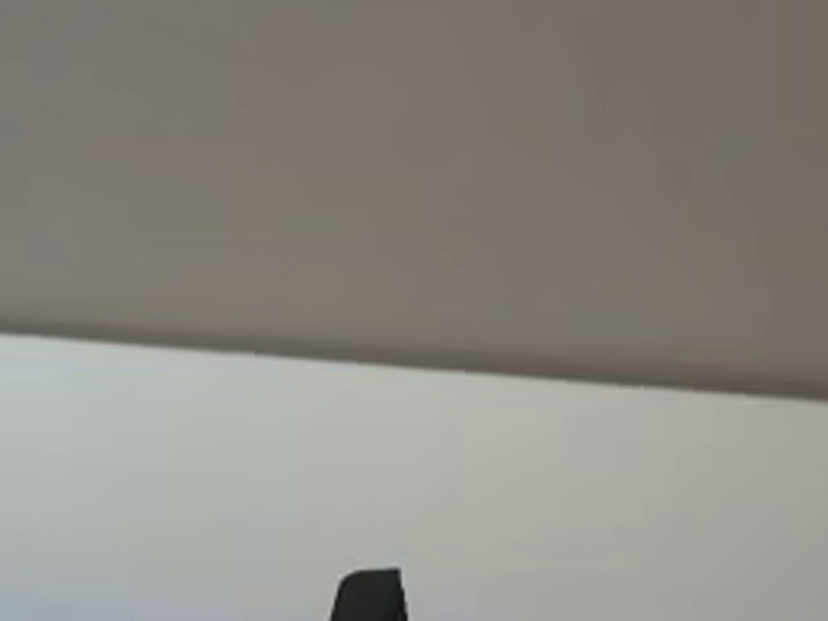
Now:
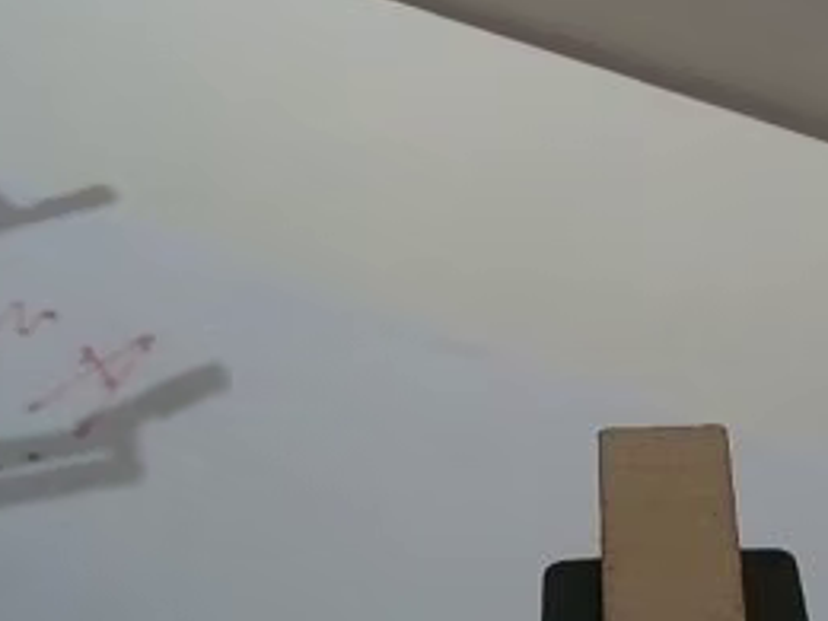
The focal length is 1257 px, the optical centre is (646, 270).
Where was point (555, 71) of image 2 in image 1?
[124, 360]
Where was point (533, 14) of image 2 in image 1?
[100, 319]
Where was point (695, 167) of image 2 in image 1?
[253, 408]
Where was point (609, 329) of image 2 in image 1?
[189, 549]
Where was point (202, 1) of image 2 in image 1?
out of view
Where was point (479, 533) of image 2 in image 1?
out of view
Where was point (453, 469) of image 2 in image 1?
out of view
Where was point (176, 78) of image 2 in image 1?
out of view
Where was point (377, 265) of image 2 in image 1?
out of view
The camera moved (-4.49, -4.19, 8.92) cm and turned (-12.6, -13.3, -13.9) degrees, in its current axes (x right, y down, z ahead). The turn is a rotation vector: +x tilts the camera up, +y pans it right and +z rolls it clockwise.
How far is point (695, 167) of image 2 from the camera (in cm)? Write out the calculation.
Match in image 1: (253, 408)
Lens distortion: small
With the camera's turn undone = (253, 408) rotated by (12.6, 13.3, 13.9) degrees = (566, 72)
Disparity in x = 566 - 695 = -129 px
Pixels from centre = 566 - 646 = -80 px
Depth = (focal length · move right - pixels from centre · move ahead) / disparity = (1257 · (-4.49) - (-80) · 8.92) / (-129) = (-5643.93 - (-713.6)) / (-129) = -4930.33 / (-129) = 38.2 cm
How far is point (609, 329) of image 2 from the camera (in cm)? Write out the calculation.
Match in image 1: (189, 549)
Lens distortion: small
With the camera's turn undone = (189, 549) rotated by (12.6, 13.3, 13.9) degrees = (485, 187)
Disparity in y = 187 - 329 = -142 px
Pixels from centre = 187 - 270 = -83 px
Depth = (focal length · move down - pixels from centre · move ahead) / disparity = (1257 · (-4.19) - (-83) · 8.92) / (-142) = (-5266.83 - (-740.36)) / (-142) = -4526.47 / (-142) = 31.9 cm
